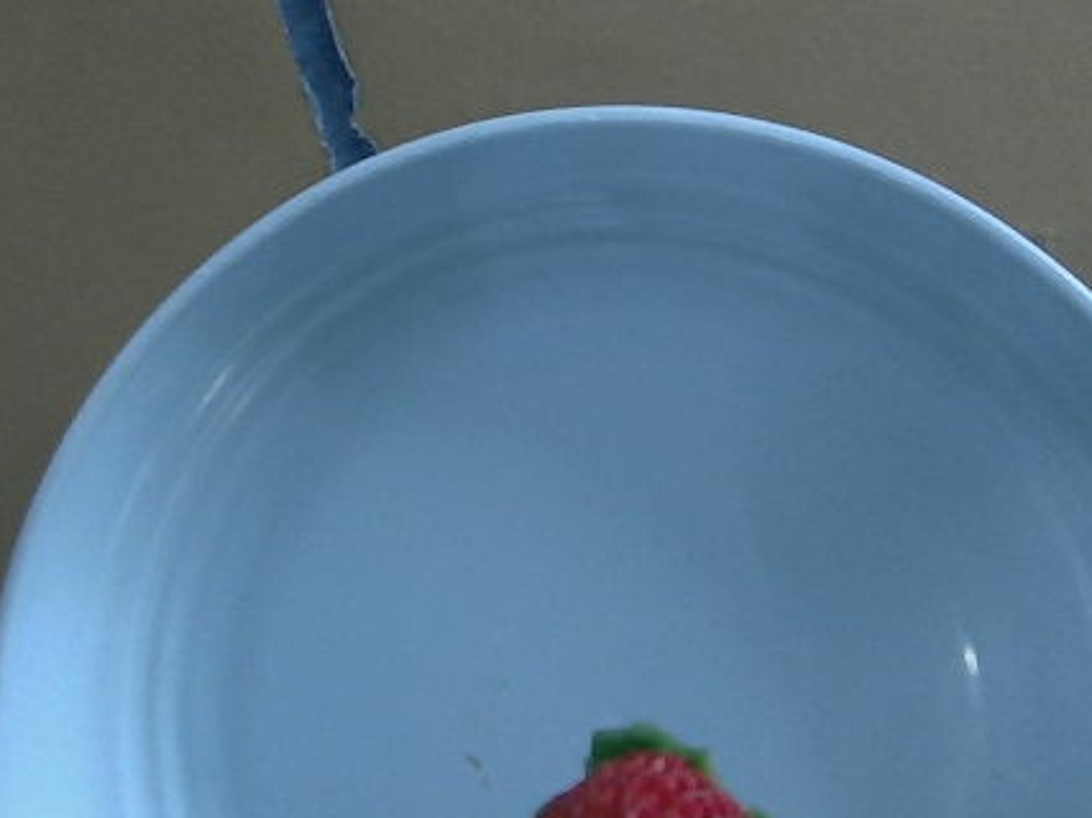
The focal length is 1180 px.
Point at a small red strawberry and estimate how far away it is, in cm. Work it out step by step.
Position in the image: (650, 816)
Edges: (548, 803), (740, 803)
Size in pixels = 740 − 548 = 192 px
Actual size ≈ 2.4 cm
Depth = focal length × actual size ÷ size in pixels = 1180 × 2.4 ÷ 192 = 14.8 cm
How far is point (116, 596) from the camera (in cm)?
20.0
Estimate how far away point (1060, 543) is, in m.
0.19
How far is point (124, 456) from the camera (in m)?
0.20
